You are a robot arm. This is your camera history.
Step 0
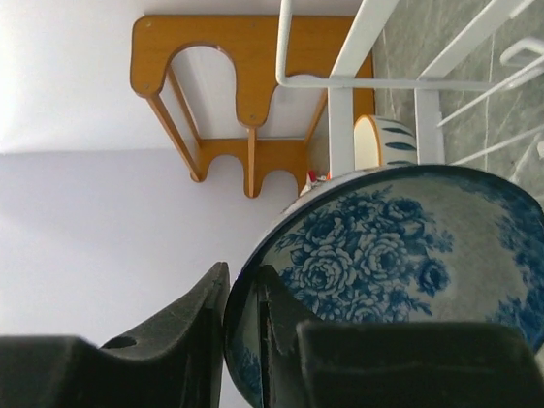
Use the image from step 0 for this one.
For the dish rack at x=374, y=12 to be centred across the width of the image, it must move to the left.
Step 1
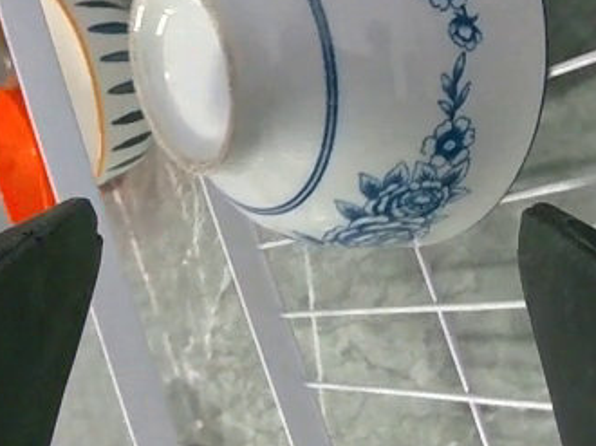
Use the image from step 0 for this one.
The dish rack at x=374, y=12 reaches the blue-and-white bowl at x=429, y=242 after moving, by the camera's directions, 2.2 cm to the right, 9.7 cm down and 0.1 cm back.
